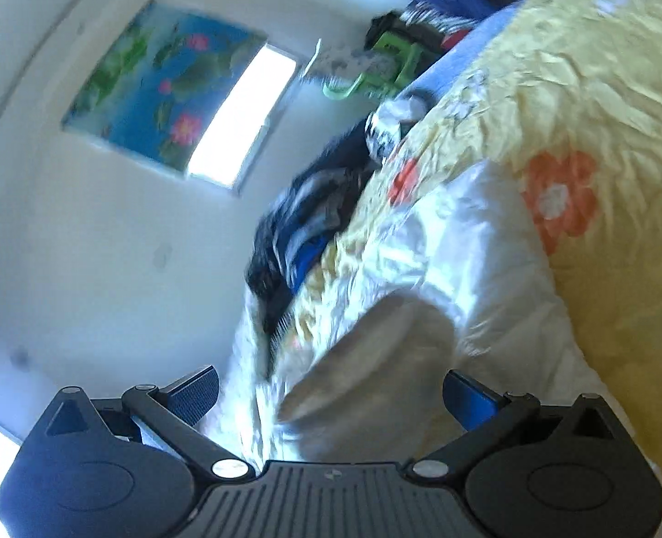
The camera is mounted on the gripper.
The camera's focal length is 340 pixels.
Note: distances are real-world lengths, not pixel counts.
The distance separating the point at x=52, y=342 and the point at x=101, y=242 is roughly 84.1 cm.
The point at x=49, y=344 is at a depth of 178.0 cm.
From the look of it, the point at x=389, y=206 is 56.9 cm from the camera.
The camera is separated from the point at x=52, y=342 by 178.6 cm.
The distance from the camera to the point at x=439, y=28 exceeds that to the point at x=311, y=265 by 32.9 cm.
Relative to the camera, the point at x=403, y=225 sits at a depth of 32.3 cm.
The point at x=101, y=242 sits 188.3 cm from the camera.
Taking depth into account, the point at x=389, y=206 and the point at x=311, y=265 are 28.7 cm apart.
